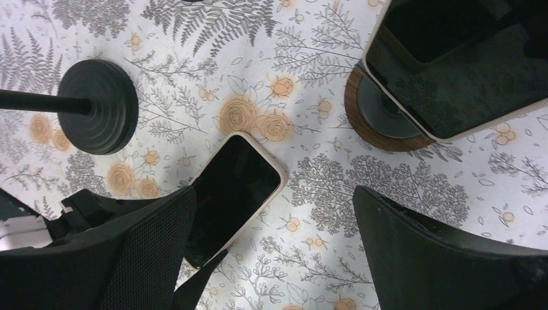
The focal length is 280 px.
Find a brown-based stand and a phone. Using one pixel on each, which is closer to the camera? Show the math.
Brown-based stand: at (387, 143), depth ≈ 23.9 cm
Phone: at (238, 183), depth ≈ 27.8 cm
Comparison: 23.9 < 27.8
Closer: brown-based stand
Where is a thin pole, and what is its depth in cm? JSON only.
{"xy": [16, 100], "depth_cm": 24.9}
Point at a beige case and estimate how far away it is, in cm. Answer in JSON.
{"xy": [242, 135], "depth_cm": 27.5}
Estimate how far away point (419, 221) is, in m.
0.095
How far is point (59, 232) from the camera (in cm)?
18.4
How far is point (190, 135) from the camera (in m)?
0.303
